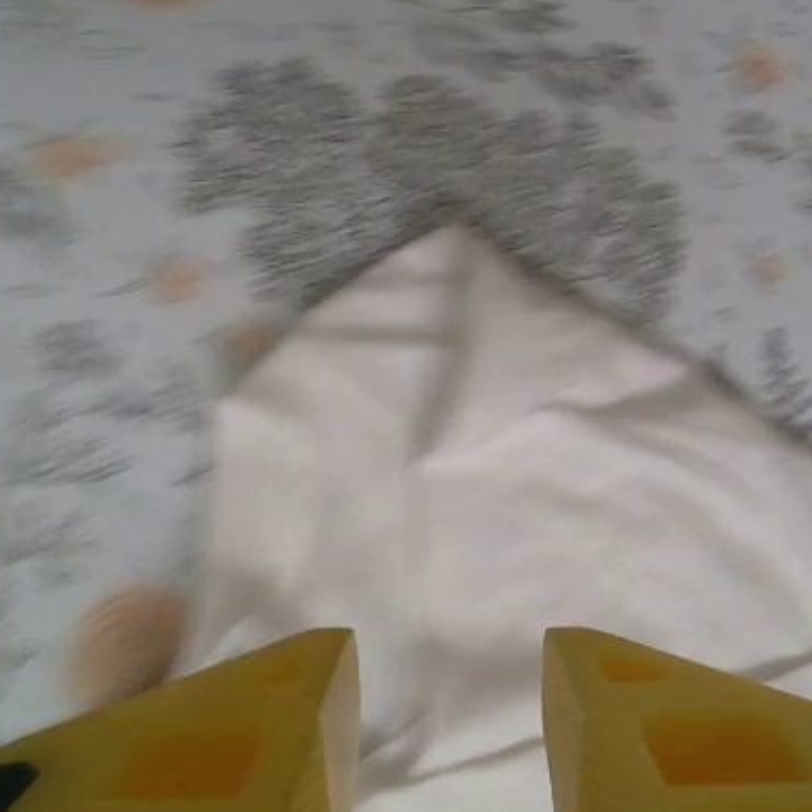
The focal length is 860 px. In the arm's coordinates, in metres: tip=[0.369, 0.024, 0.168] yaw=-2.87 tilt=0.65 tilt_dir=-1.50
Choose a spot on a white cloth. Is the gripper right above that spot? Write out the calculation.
White cloth: at (465, 467)
Where the gripper would land: (368, 571)
Offset right in the image ≈ 0.028 m
Offset up in the image ≈ 0.030 m
Image right, in the arm's axes = (cos(yaw), sin(yaw)) = (cos(-2.87), sin(-2.87)) = (-0.963, -0.268)
Image up, in the arm's axes = (-sin(yaw), cos(yaw)) = (0.268, -0.963)
Move = offset right × image right + offset up × image up = 0.028 × (-0.963, -0.268) + 0.030 × (0.268, -0.963) = (-0.019, -0.036) m
Goal = tip + move = (0.369, 0.024) + (-0.019, -0.036) = (0.350, -0.012) m
Distance to move = √((-0.019)² + (-0.036)²) = 0.041 m
Lined up (within 0.02 m)? 0.041 ≥ 0.02, so no
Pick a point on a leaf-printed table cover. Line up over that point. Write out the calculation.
Leaf-printed table cover: at (563, 40)
Where the gripper would land: (368, 571)
Offset right in the image ≈ 0.060 m
Offset up in the image ≈ 0.162 m
Image right, in the arm's axes = (cos(yaw), sin(yaw)) = (cos(-2.87), sin(-2.87)) = (-0.963, -0.268)
Image up, in the arm's axes = (-sin(yaw), cos(yaw)) = (0.268, -0.963)
Move = offset right × image right + offset up × image up = 0.060 × (-0.963, -0.268) + 0.162 × (0.268, -0.963) = (-0.014, -0.172) m
Goal = tip + move = (0.369, 0.024) + (-0.014, -0.172) = (0.355, -0.148) m
Distance to move = √((-0.014)² + (-0.172)²) = 0.173 m
Already lined up (within 0.02 m)? 0.173 ≥ 0.02, so no
